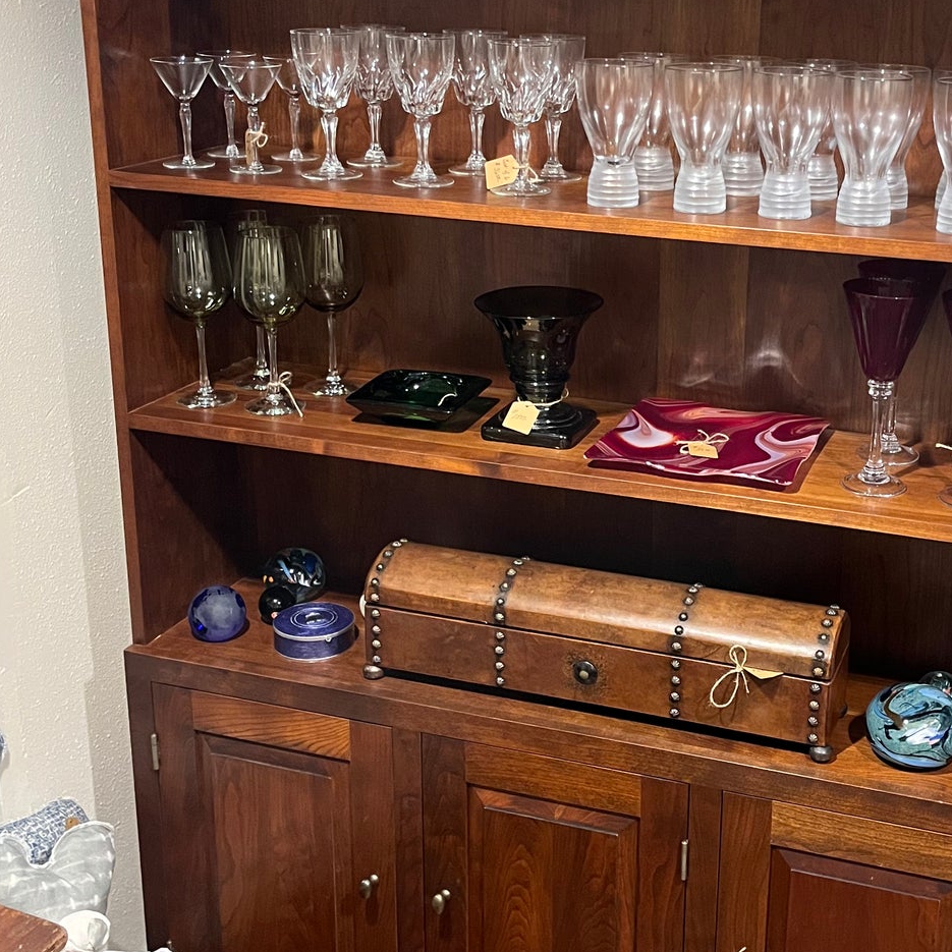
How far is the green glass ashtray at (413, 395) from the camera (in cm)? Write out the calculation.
Edge pixels: (350, 392), (495, 404)
Real span ~ 20.7 cm
Apparent span = sqrt((495 - 350)**2 + (404 - 392)**2) = 145 px
Focal length ~ 1480 px
Depth = focal length * real span / apparent span = 1480 * 20.7 / 145 = 211.3 cm
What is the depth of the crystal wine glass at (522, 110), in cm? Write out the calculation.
Edge pixels: (520, 35), (536, 194)
Real span ~ 20.7 cm
Apparent span = sqrt((536 - 520)**2 + (194 - 35)**2) = 160 px
Depth = focal length * real span / apparent span = 1480 * 20.7 / 160 = 191.5 cm
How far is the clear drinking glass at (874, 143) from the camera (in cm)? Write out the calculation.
Edge pixels: (886, 64), (857, 226)
Real span ~ 19.7 cm
Apparent span = sqrt((886 - 857)**2 + (226 - 64)**2) = 165 px
Depth = focal length * real span / apparent span = 1480 * 19.7 / 165 = 176.7 cm
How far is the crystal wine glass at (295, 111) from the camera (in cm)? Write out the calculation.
Edge pixels: (281, 61), (306, 164)
Real span ~ 15.3 cm
Apparent span = sqrt((306 - 281)**2 + (164 - 61)**2) = 106 px
Depth = focal length * real span / apparent span = 1480 * 15.3 / 106 = 213.6 cm
